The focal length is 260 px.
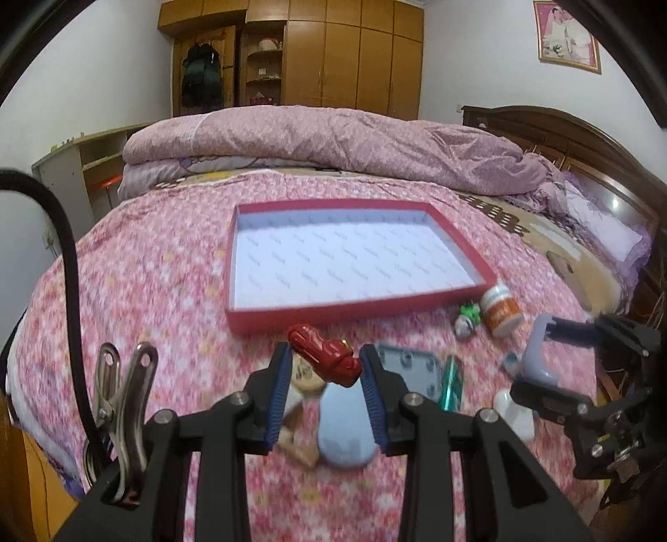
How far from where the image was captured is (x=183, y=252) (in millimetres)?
270

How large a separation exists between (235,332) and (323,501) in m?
0.145

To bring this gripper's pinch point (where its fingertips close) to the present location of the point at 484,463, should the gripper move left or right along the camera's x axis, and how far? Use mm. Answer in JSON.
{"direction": "right", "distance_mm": 45}

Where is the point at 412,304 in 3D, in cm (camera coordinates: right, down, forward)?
(8.2, 1.8, 22.3)

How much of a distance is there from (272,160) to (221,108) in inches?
101.02

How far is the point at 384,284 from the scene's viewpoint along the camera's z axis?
26.1 cm

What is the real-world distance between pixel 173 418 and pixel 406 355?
7.03 inches

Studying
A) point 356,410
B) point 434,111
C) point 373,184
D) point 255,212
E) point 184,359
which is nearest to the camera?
point 356,410

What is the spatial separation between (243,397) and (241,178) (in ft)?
1.704

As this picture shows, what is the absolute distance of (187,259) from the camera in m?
0.256

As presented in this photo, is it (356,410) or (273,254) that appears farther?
(273,254)

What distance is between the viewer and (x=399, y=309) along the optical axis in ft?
0.734

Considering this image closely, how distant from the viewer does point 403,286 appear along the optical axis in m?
0.262

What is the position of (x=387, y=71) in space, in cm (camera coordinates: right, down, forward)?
(72.6, -243.0, 209.2)

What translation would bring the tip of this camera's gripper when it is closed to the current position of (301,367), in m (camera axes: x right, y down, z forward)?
(-0.016, 0.025, 0.048)

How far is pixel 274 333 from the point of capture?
20.9cm

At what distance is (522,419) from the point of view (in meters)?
0.140

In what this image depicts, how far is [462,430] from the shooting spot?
64 millimetres

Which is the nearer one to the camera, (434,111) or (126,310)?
(126,310)

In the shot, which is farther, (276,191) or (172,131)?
(172,131)

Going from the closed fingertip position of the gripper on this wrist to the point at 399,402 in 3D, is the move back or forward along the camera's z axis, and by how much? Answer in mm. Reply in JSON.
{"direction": "back", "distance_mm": 53}

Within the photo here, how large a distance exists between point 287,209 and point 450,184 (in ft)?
2.017

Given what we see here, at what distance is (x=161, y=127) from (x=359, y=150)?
0.673m

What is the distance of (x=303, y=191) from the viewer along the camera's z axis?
47.2 cm

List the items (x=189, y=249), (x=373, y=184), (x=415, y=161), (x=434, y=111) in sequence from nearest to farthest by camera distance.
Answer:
(x=189, y=249), (x=373, y=184), (x=415, y=161), (x=434, y=111)

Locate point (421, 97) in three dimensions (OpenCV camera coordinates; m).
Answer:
(1.182, -2.267, 2.306)

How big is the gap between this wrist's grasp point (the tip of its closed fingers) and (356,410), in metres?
0.061
